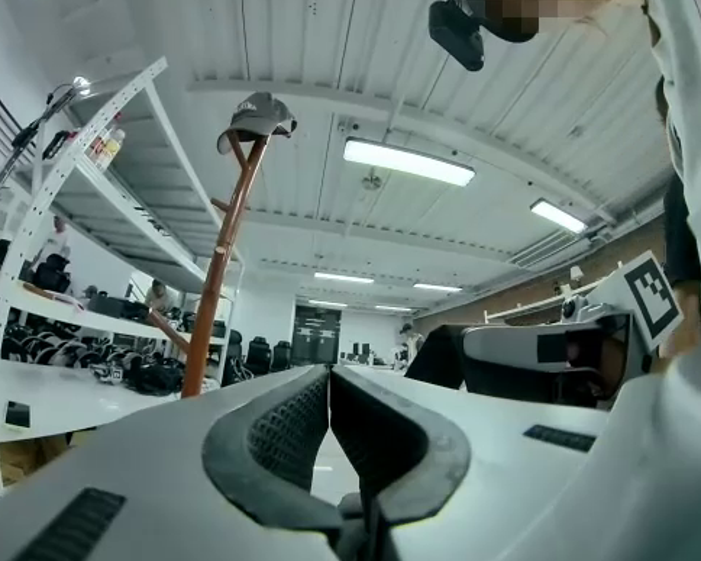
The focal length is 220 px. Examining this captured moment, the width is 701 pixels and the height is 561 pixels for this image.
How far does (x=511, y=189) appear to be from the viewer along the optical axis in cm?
227.9

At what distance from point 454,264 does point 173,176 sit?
4652 mm

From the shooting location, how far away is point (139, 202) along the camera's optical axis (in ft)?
3.482

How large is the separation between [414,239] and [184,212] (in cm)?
316.4

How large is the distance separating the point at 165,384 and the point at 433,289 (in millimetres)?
5123

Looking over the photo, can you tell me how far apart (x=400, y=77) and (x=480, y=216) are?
2305mm

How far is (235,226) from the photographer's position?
37.5 centimetres

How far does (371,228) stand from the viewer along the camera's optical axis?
130.68 inches

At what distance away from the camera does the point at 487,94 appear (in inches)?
50.29

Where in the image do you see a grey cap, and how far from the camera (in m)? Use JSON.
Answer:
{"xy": [258, 118], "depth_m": 0.386}

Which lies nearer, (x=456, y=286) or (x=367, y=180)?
(x=367, y=180)

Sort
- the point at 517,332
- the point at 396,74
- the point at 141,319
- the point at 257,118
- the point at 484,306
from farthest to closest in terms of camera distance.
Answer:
1. the point at 484,306
2. the point at 396,74
3. the point at 141,319
4. the point at 257,118
5. the point at 517,332

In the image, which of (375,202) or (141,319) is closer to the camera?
(141,319)

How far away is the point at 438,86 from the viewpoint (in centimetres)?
127.6

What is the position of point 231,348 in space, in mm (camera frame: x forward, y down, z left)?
(2196, 787, 1318)

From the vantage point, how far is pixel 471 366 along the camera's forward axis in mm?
151

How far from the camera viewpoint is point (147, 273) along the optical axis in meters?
1.311

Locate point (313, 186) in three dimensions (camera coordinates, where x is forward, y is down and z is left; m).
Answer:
(2.442, -1.130, 0.431)
